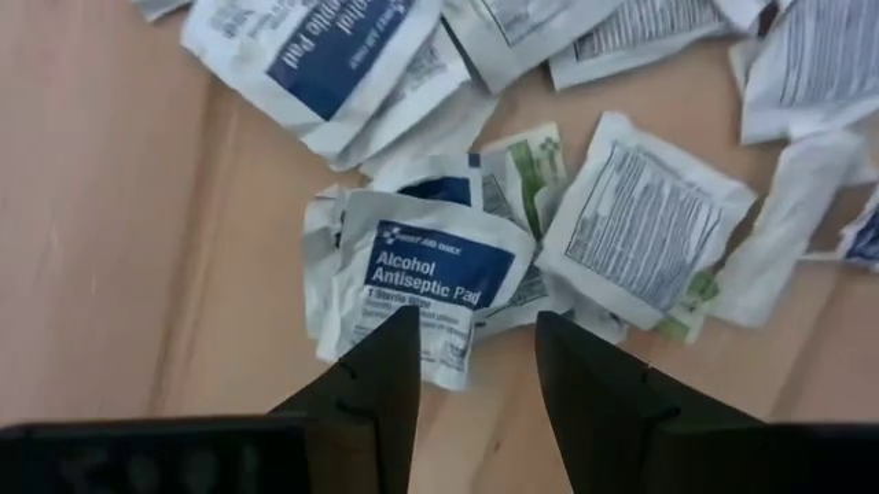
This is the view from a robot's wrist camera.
Does the small plain white sachet located at (651, 210) appear on the left or right relative to the tool tip?
=> right
gripper cam: up or down to line up with the small plain white sachet located at (651, 210)?
=> up
i need the depth for the small plain white sachet located at (651, 210)
(in cm)
=> 11.7 centimetres
